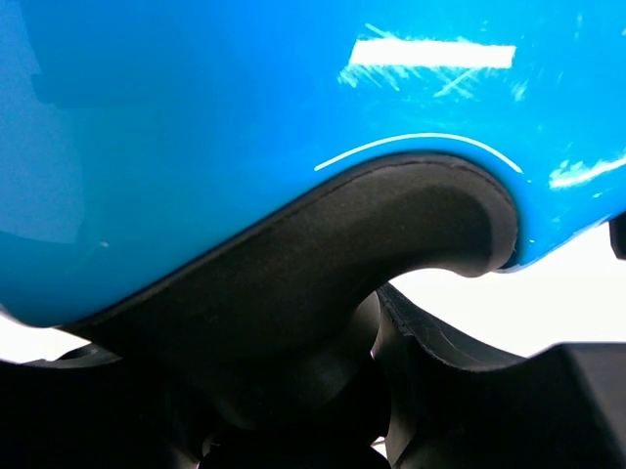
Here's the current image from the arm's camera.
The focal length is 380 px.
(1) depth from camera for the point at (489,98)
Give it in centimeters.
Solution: 5.3 centimetres or so.
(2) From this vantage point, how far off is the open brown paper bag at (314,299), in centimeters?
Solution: I don't see the open brown paper bag anywhere in the frame.
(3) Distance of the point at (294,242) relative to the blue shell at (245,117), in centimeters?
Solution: I'd say 2.0 centimetres.
